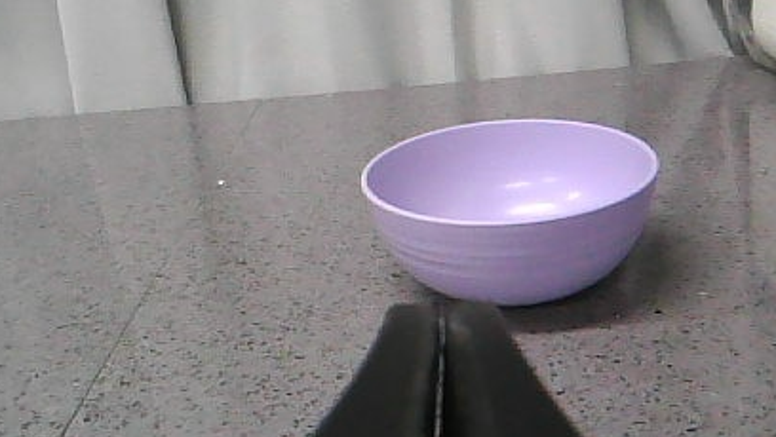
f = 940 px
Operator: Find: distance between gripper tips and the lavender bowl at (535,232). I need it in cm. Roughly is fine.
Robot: 25cm
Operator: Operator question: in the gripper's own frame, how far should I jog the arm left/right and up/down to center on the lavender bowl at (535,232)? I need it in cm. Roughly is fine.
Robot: right 4cm; down 10cm
